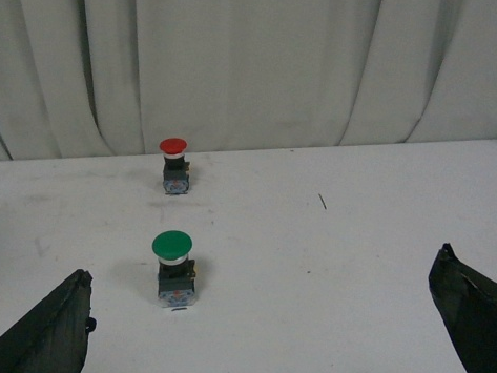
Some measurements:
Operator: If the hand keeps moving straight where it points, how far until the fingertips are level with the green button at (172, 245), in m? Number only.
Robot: 0.231
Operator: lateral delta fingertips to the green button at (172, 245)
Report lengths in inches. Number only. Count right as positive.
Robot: -1.8
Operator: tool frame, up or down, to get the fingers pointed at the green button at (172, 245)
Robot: down
